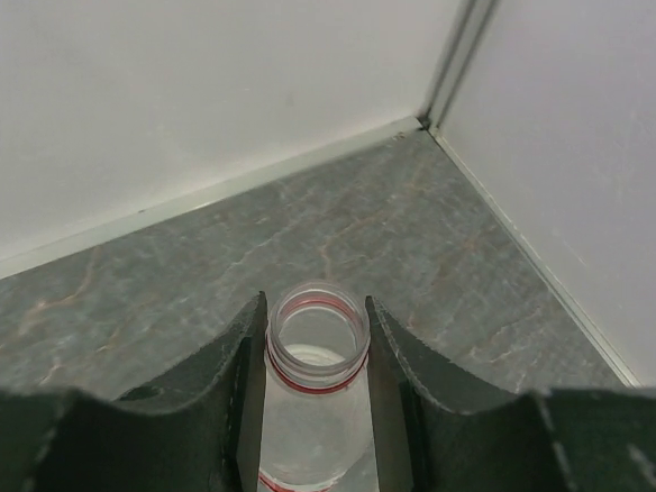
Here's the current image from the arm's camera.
What's the range from the camera to point column 501, row 267?
a: 49.2 centimeters
b: 124.9 centimeters
c: 30.9 centimeters
d: 78.4 centimeters
Answer: a
From this vantage point, how far off is point column 234, row 66?
a: 13.6 centimeters
b: 23.4 centimeters
c: 40.2 centimeters
d: 7.9 centimeters
Answer: c
distance camera the red-labelled bottle @ column 316, row 427
a: 17.9 centimeters
b: 7.8 centimeters
c: 27.1 centimeters
d: 11.8 centimeters
Answer: a
How far are the red-labelled bottle @ column 316, row 427 and point column 383, row 395 from each other?
a: 8.8 centimeters
b: 4.4 centimeters
c: 17.5 centimeters
d: 34.8 centimeters
Answer: a
For this image, determine the depth of point column 533, row 62.
a: 45.3 centimeters
b: 91.2 centimeters
Answer: a
What's the distance from my viewpoint to point column 169, row 245?
a: 46.3 centimeters
b: 16.4 centimeters
c: 27.5 centimeters
d: 9.7 centimeters
Answer: a
Which is farther away in this picture, point column 265, row 42 or point column 470, row 274?
a: point column 470, row 274
b: point column 265, row 42
Answer: a
